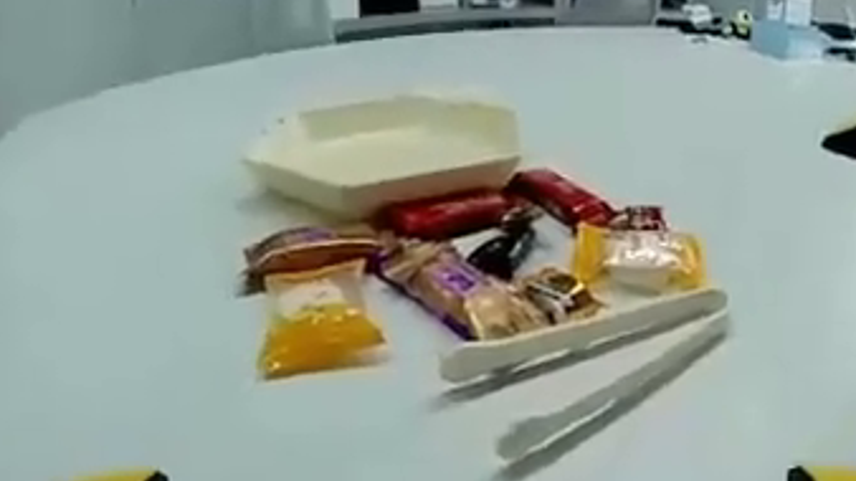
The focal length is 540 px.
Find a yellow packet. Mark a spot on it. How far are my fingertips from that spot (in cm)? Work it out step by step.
Where the fingertips would meet: at (464, 451), depth ≈ 12.4 cm
Yellow packet: at (652, 262), depth ≈ 26.3 cm
Forward = object depth - fingertip depth = 26.3 - 12.4 = 13.9 cm
Right of the fingertips ≈ 9.3 cm
Down from the fingertips ≈ -4.2 cm
Distance = √(forward² + right² + down²) = √(13.9² + 9.3² + (-4.2)²) = 17.2 cm
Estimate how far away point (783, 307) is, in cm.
24.8
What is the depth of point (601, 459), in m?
0.174
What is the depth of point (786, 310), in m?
0.247
